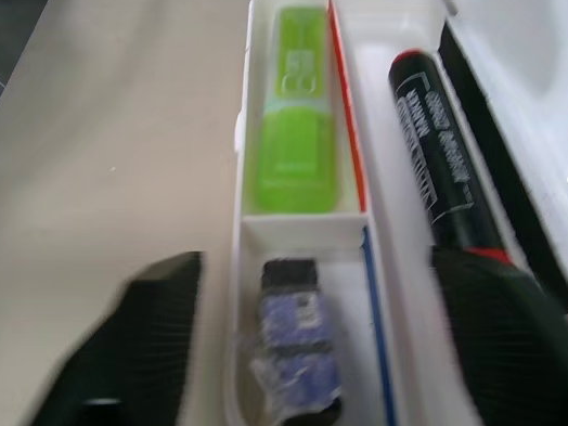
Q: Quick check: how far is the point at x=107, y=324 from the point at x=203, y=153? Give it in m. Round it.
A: 0.12 m.
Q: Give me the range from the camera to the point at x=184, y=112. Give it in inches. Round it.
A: 8 in.
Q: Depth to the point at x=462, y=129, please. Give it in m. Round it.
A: 0.17 m.
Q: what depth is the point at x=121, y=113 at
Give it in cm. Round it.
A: 20 cm.
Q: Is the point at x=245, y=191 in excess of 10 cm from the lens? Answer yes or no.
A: Yes.
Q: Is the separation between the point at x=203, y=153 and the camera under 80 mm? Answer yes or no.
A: No.
